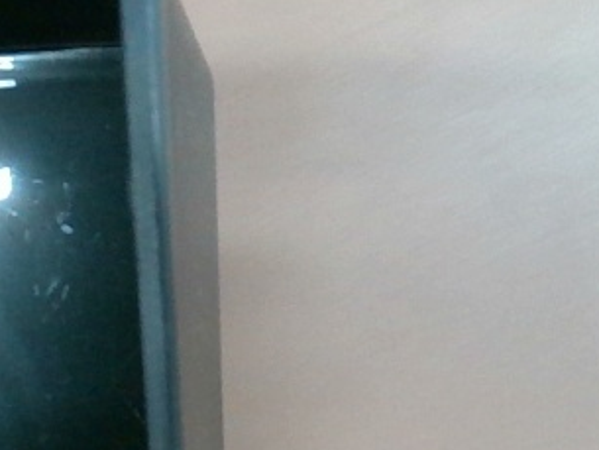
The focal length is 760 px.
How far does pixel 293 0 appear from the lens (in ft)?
1.05

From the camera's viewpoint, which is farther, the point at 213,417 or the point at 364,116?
the point at 364,116

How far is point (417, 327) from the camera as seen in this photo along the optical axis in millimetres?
324

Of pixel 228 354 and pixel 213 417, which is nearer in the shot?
pixel 213 417

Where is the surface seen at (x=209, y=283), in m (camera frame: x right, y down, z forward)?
(-0.015, 0.010, 0.125)

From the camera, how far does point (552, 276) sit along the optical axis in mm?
325

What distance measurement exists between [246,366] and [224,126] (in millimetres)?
102

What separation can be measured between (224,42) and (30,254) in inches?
6.05

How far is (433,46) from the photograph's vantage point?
0.32m

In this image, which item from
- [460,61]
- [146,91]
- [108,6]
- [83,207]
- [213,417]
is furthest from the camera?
[460,61]

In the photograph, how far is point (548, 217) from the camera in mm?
324

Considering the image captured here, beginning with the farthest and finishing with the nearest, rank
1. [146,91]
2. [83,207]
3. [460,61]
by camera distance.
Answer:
[460,61] → [83,207] → [146,91]

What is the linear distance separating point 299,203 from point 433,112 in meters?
0.07

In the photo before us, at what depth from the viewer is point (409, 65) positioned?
0.32 metres

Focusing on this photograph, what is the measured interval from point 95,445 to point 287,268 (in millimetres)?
142

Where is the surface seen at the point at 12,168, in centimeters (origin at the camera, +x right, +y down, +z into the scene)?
(-7.4, -1.4, 19.3)

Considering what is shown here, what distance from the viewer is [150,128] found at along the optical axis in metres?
0.08

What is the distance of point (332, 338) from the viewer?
324 millimetres

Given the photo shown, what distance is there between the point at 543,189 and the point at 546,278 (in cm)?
3.7

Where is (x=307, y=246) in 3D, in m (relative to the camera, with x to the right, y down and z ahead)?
(0.003, 0.010, 0.322)

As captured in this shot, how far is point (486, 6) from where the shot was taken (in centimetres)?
32.0

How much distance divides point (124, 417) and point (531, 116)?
0.21m

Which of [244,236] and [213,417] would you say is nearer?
[213,417]
